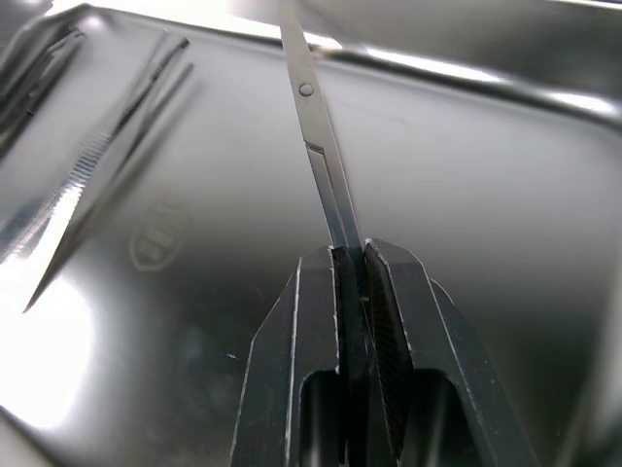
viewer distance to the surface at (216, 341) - 4.2 in
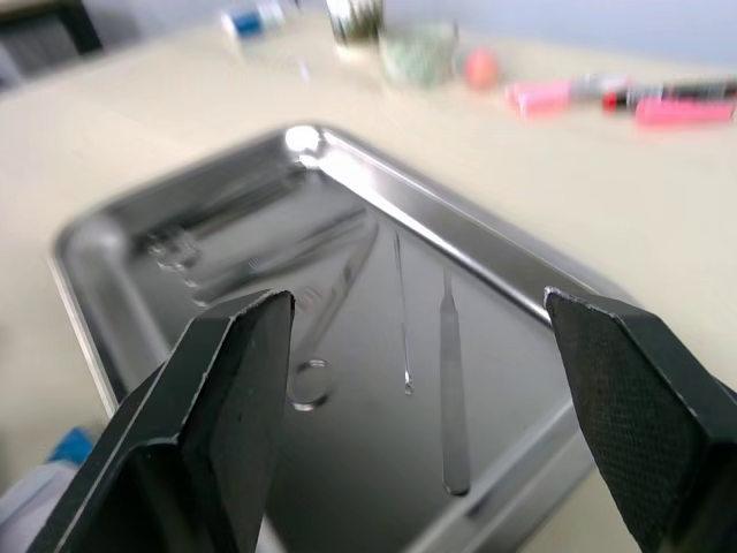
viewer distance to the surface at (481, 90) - 18.4 in
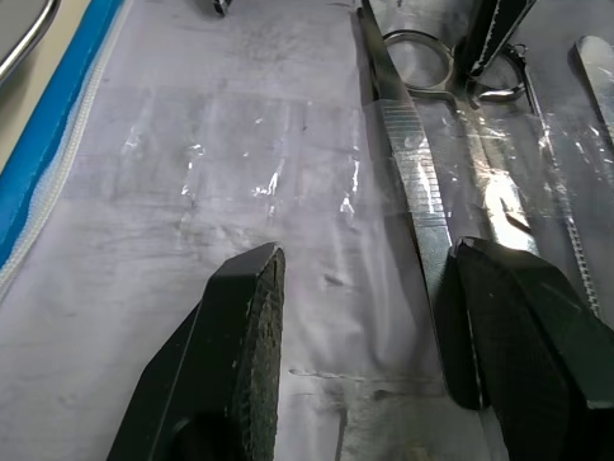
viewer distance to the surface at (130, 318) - 4.0 in
